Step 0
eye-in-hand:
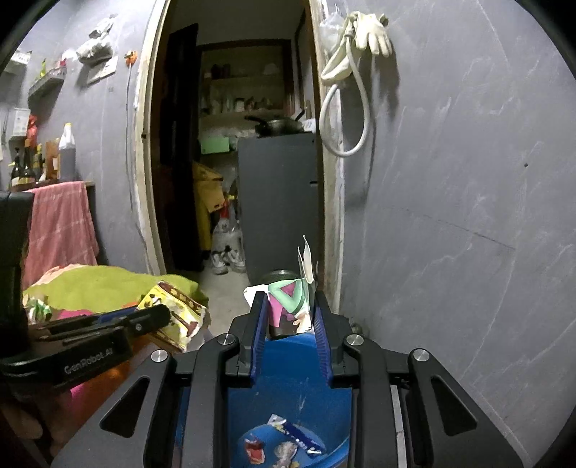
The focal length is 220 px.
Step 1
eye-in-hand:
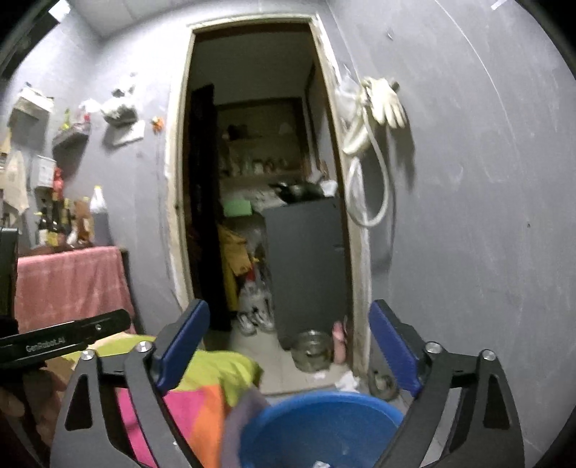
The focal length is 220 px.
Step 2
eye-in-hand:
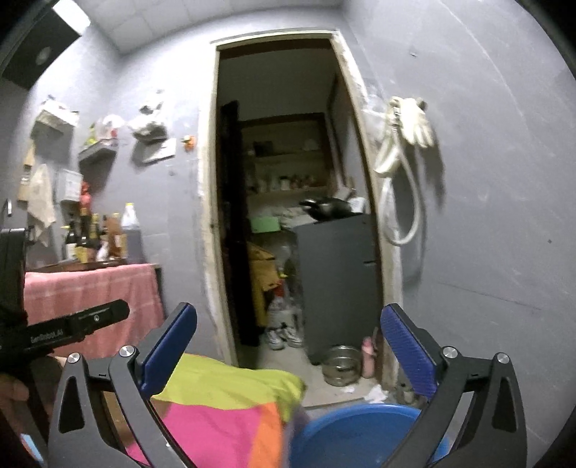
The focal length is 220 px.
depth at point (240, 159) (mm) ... 1807
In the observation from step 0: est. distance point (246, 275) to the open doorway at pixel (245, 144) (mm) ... 844
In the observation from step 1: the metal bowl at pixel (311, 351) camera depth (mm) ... 991
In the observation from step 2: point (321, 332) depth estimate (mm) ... 1159
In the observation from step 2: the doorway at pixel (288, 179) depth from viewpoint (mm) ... 2113
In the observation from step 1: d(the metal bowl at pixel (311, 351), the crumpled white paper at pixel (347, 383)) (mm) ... 249
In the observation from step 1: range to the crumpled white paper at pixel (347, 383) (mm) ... 830
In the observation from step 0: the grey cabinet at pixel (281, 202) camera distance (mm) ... 1126
